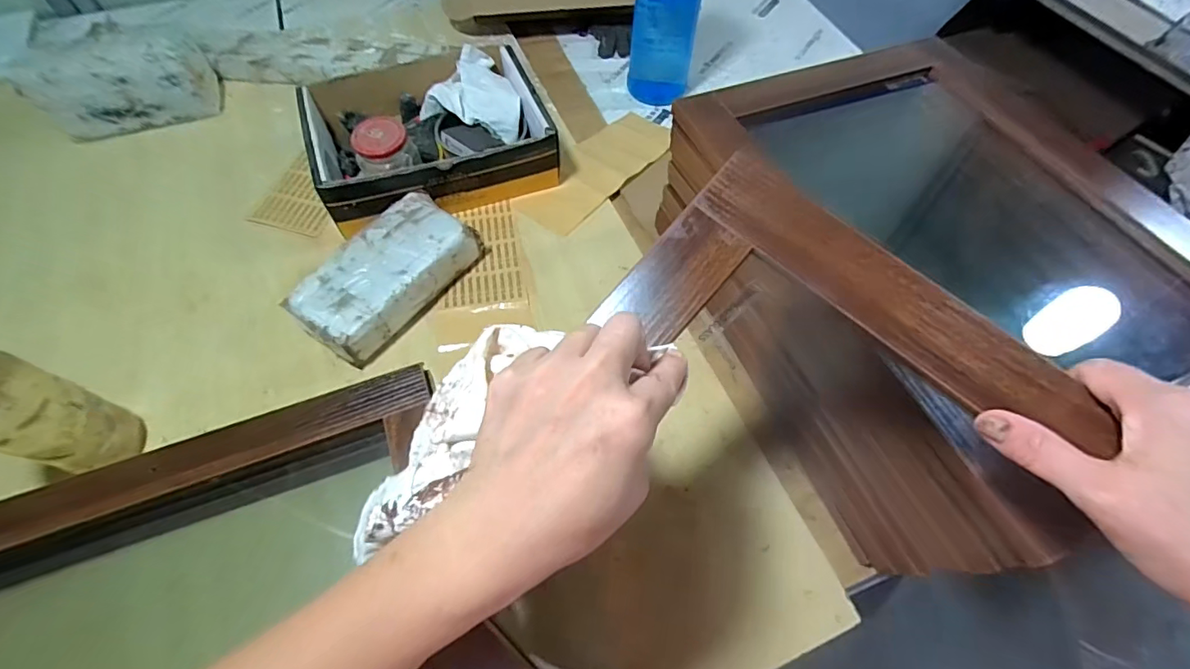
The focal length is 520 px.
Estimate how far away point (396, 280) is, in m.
0.58
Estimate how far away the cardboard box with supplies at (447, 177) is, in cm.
71.5
